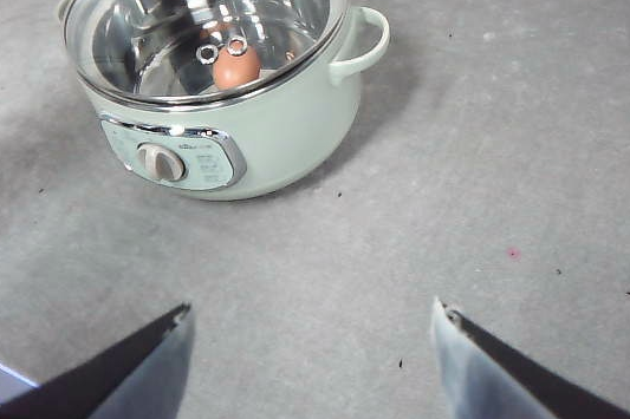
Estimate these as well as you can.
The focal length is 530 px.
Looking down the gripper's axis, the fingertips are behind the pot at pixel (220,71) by 36.8 centimeters.
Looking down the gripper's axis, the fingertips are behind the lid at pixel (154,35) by 41.5 centimeters.
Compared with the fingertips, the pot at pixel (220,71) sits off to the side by 8.9 centimeters to the left.
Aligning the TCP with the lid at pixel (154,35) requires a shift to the left.
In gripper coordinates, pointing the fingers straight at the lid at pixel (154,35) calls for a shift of 15.7 centimeters to the left and 4.7 centimeters up.
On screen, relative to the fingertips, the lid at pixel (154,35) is higher.
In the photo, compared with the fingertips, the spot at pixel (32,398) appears lower.
